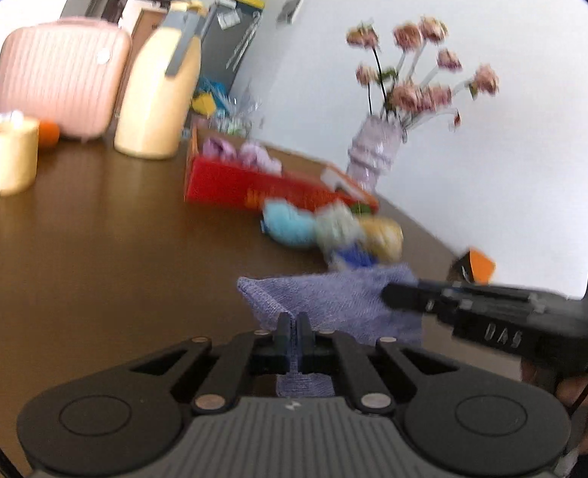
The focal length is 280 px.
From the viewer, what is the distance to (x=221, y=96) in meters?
2.219

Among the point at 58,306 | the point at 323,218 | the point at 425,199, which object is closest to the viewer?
the point at 58,306

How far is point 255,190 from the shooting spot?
390mm

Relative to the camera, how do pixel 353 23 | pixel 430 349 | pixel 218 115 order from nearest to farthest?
pixel 430 349 < pixel 353 23 < pixel 218 115

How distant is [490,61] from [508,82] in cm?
10.8

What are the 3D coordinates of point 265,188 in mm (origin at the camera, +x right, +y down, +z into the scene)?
(-40, -71, 393)

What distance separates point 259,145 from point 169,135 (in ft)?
0.624

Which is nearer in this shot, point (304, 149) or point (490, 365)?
point (490, 365)

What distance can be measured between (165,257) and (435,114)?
92.1cm

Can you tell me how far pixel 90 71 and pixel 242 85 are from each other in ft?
7.868

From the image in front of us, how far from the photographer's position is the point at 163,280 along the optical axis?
0.228 m

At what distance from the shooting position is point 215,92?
2257 mm

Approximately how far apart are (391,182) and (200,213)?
0.784 metres

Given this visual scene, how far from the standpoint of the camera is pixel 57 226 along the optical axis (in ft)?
0.710

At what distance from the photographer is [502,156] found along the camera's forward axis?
2.003 feet

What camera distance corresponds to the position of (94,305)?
17.1 cm

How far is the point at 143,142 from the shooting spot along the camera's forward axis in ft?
1.454

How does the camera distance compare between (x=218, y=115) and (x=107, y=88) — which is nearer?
(x=107, y=88)

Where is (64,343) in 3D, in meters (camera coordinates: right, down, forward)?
(-0.153, 0.067, 0.132)

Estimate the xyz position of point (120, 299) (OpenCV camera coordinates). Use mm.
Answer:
(-136, 46, 188)

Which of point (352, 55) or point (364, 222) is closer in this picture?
point (364, 222)

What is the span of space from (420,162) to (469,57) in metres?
0.435

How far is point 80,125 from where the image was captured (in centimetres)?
39.4
